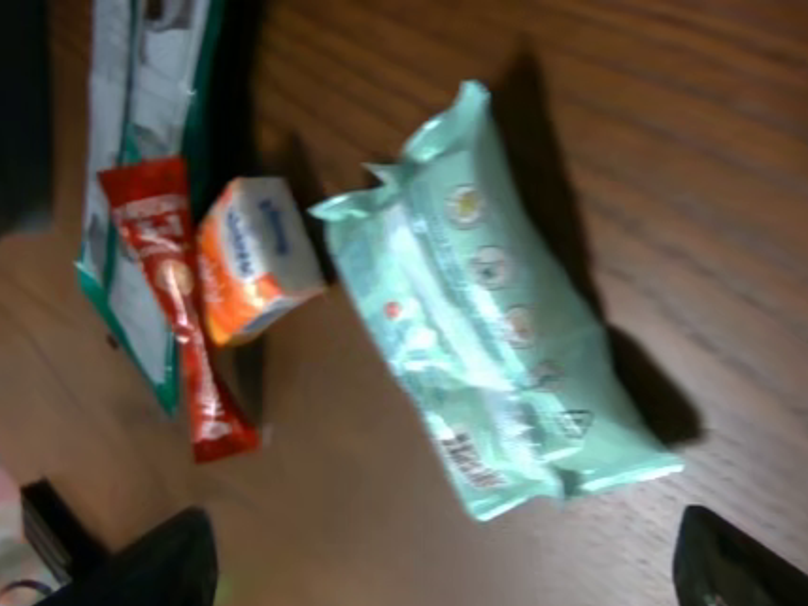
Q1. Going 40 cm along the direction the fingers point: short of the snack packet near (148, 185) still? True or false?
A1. false

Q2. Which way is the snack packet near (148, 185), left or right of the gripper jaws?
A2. left

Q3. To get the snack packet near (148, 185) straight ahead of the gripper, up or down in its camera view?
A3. up

